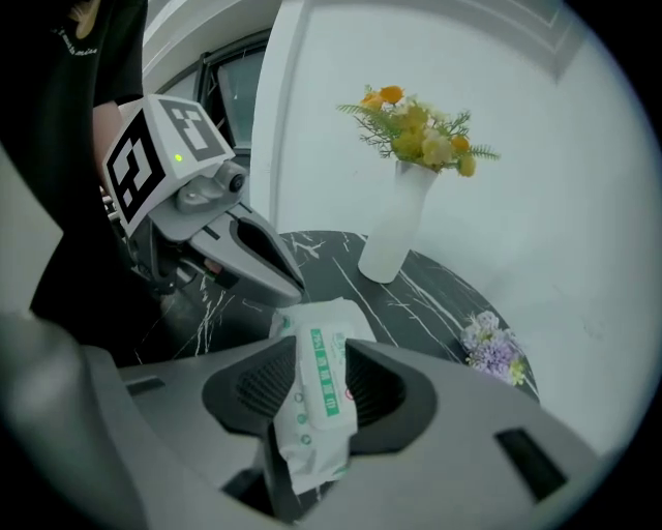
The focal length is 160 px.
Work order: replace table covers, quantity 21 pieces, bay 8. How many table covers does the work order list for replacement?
The work order lists 21 pieces.
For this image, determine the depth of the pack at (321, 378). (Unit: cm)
11.6
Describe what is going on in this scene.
A gripper in the foreground is around a white and green soft packet at a dark, marble-patterned round table. A second gripper with black-and-white square markers reaches in from the left, next to a person in black. Flowers decorate the table, and the wall behind is white.
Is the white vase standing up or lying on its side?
Standing upright
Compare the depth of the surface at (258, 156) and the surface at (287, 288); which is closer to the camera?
surface at (287, 288)
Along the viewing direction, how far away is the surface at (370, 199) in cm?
48.8
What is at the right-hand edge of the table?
It is a small bunch of purple and pale flowers.
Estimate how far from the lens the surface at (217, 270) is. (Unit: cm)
9.8
